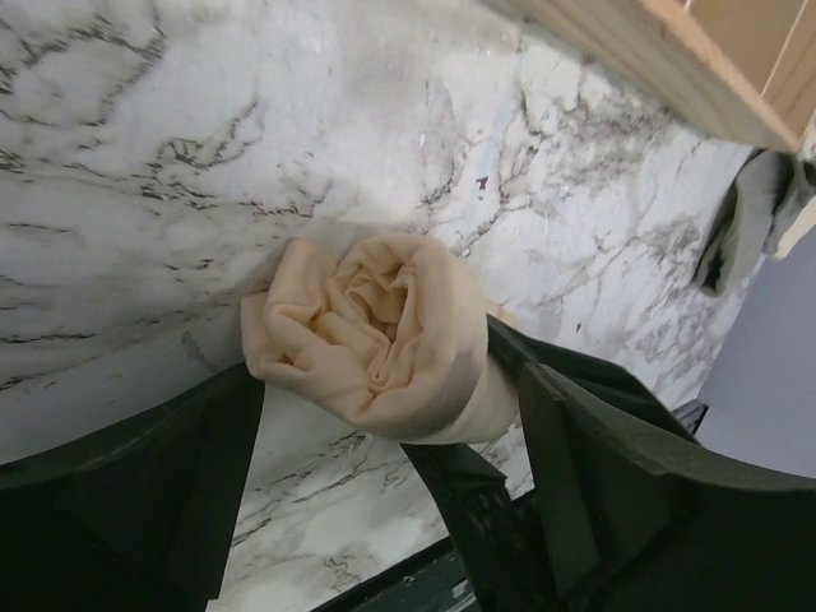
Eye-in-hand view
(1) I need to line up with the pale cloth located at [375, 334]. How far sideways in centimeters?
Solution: Left by 0.4 centimeters
